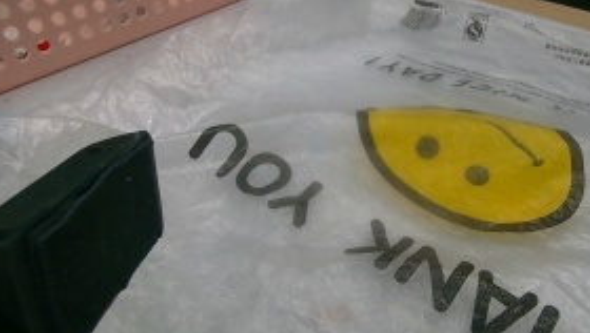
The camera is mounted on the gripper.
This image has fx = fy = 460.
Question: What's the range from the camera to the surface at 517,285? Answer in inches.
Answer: 7 inches

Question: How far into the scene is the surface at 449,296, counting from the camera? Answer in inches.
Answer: 7 inches

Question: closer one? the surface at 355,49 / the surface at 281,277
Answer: the surface at 281,277

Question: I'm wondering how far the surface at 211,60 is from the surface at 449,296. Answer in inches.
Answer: 9 inches

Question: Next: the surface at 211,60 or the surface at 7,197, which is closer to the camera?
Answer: the surface at 7,197

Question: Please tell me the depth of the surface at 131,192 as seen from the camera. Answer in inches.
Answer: 3 inches

